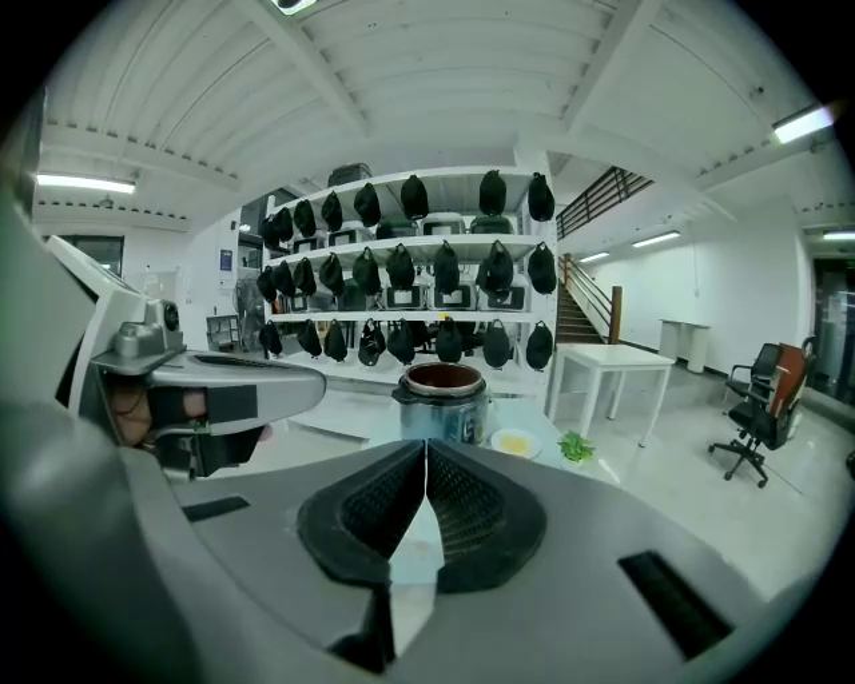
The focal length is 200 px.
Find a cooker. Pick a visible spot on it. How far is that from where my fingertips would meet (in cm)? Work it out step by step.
Where the fingertips would meet: pixel (411, 436), depth ≈ 10.7 cm
Cooker: pixel (441, 400), depth ≈ 46.8 cm
Ahead = object depth - fingertip depth = 46.8 - 10.7 = 36.1 cm
Right of the fingertips ≈ 4.8 cm
Down from the fingertips ≈ 8.7 cm
Distance = √(ahead² + right² + down²) = √(36.1² + 4.8² + 8.7²) = 37.4 cm
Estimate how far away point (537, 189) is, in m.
0.810
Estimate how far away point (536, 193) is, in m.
0.820
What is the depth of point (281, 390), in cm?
10.2
